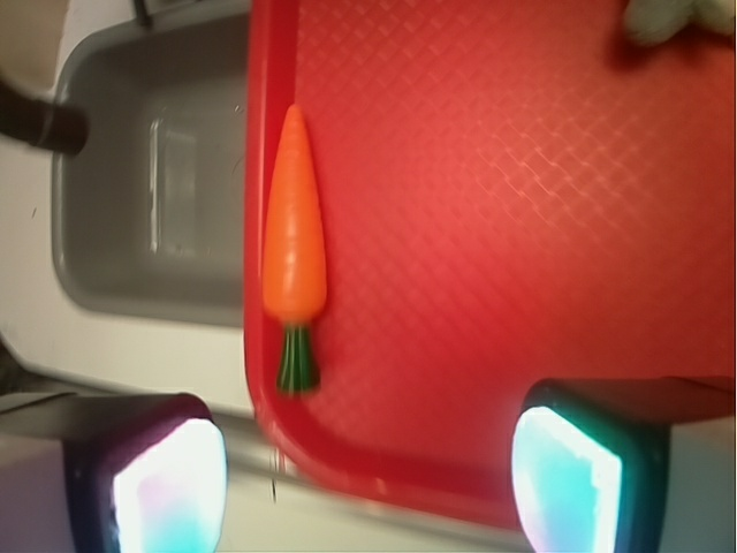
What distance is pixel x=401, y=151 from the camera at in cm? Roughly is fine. 18
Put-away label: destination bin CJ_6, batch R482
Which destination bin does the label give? CJ_6
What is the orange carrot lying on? The red tray
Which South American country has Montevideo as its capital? Uruguay
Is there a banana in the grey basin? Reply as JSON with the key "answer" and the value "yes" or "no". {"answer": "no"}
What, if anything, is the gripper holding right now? Nothing
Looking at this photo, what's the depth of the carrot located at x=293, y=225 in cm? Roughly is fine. 18
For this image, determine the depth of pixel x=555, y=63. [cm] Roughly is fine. 16
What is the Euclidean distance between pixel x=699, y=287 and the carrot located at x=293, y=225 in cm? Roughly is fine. 18
